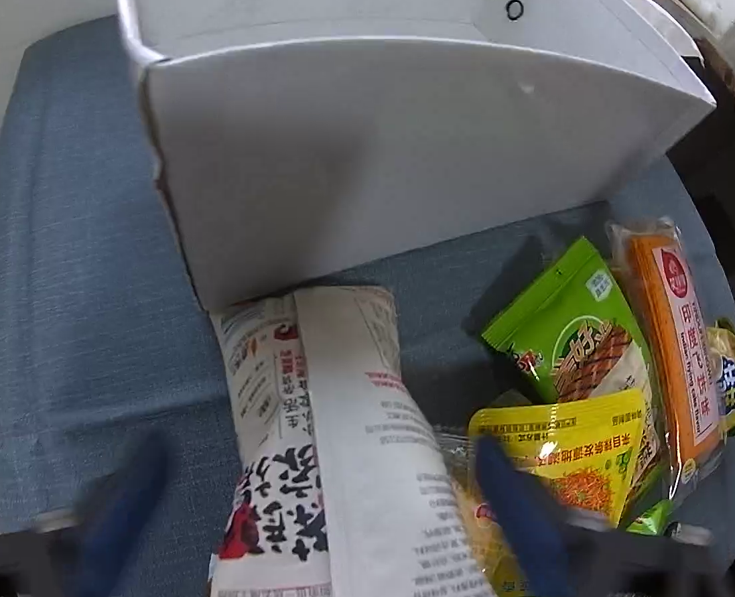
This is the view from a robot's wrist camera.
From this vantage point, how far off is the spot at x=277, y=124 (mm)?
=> It's about 80 millimeters away.
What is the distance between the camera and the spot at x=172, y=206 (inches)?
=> Maybe 3.5 inches.
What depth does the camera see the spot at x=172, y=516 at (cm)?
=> About 13.1 centimeters from the camera.
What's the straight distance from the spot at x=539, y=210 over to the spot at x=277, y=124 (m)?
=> approx 0.183 meters
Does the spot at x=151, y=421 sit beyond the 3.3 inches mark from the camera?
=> yes
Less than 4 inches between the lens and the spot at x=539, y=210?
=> no
